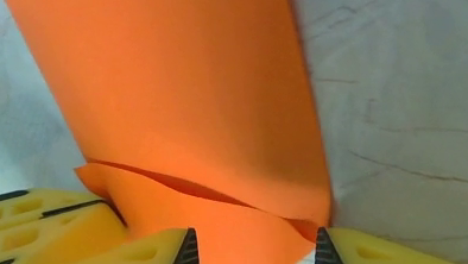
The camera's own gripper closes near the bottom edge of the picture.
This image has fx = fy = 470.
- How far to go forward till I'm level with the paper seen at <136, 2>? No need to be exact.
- 3 cm
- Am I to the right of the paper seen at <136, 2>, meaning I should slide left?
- Yes
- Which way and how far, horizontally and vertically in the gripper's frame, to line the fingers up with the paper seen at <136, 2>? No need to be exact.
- 3 cm to the left, 4 cm up
